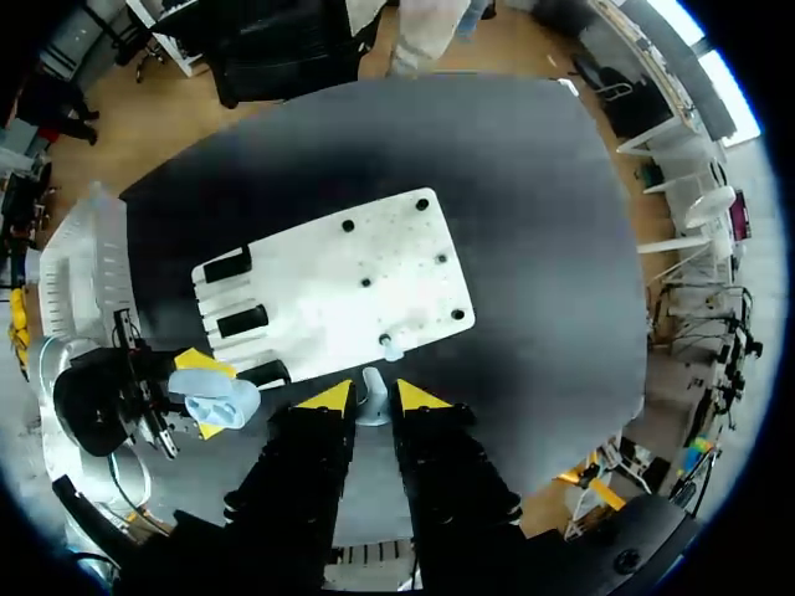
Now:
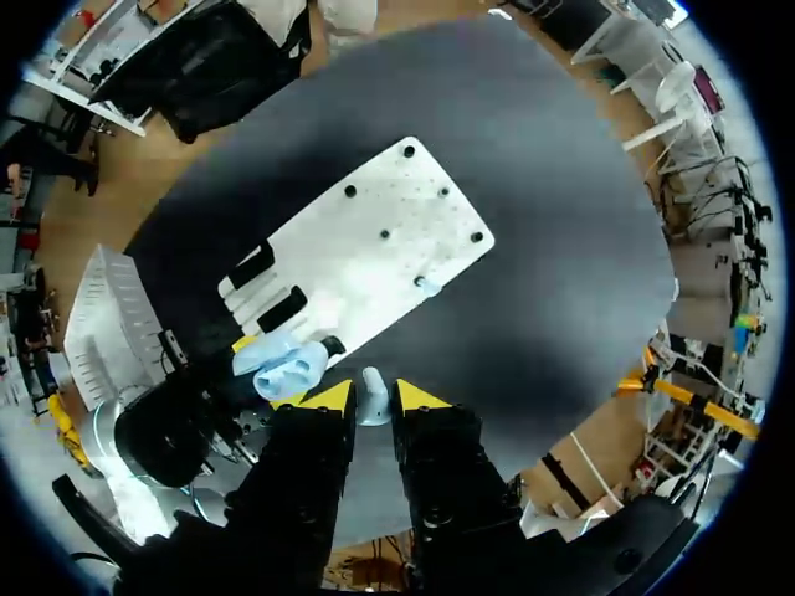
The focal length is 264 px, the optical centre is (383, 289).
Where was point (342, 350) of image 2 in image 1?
[287, 377]
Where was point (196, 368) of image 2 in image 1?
[139, 361]
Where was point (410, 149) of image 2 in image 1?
[424, 202]
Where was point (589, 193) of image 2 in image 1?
[589, 299]
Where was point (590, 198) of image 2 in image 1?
[588, 304]
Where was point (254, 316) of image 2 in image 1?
[216, 313]
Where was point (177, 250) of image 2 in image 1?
[168, 216]
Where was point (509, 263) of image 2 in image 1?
[481, 349]
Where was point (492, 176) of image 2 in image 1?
[497, 257]
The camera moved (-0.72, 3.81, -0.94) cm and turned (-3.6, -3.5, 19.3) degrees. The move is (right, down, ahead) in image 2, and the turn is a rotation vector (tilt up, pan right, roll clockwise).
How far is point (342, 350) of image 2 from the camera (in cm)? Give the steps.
In image 1: (287, 377)
Lens distortion: too large to triangulate
Estimated depth ≈ 24.6 cm
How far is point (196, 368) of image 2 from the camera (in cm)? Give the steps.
In image 1: (139, 361)
Lens distortion: too large to triangulate
Estimated depth ≈ 15.4 cm
